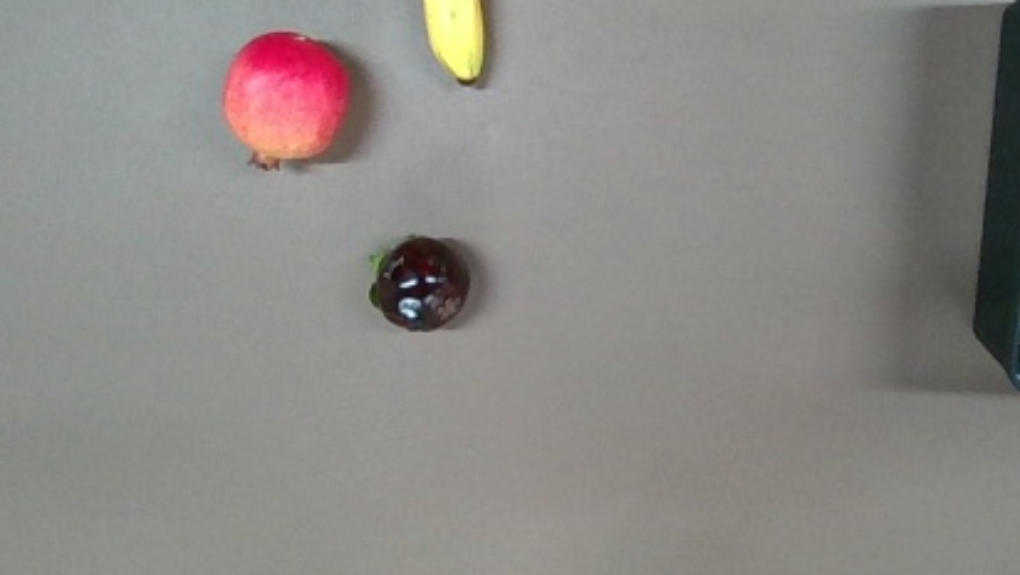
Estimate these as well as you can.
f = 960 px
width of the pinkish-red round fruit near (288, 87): 7.6 cm.
